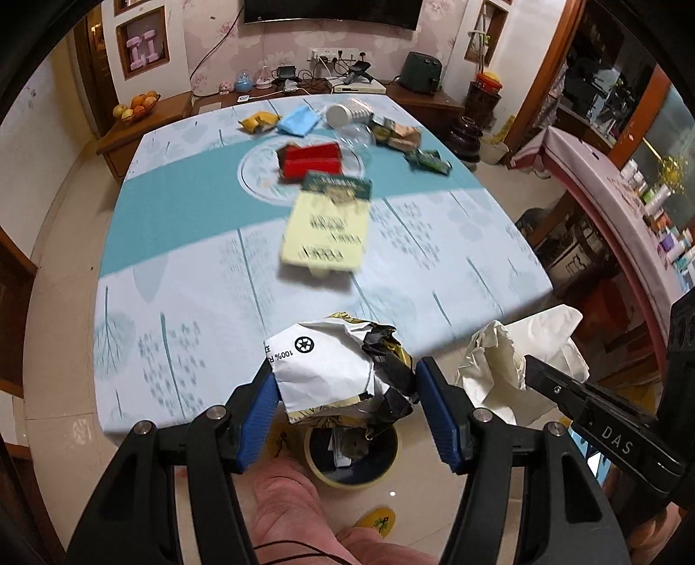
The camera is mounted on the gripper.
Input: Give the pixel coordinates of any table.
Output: (173, 216)
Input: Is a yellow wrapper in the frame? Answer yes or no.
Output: Yes.
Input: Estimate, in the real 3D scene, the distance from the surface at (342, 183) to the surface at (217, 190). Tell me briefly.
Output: That's roughly 187 millimeters.
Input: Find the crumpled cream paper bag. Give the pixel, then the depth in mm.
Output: (500, 360), 145 millimeters
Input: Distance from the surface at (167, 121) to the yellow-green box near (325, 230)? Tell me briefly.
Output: Close to 1173 millimeters.
